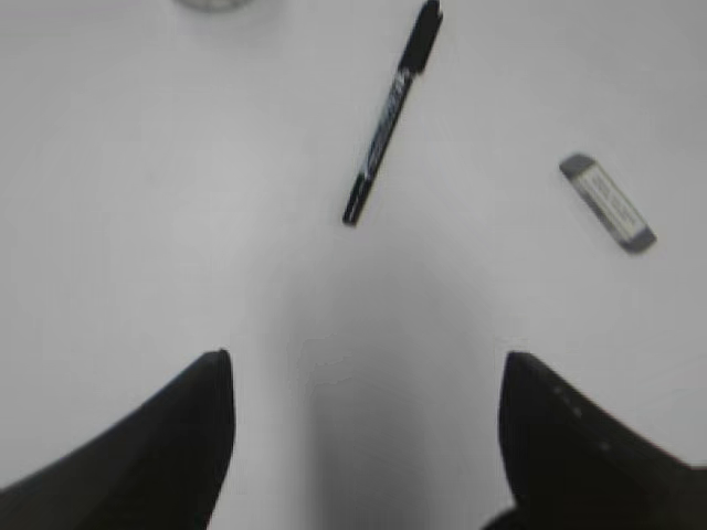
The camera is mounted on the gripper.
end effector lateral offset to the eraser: right 134 mm
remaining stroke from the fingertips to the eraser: 185 mm
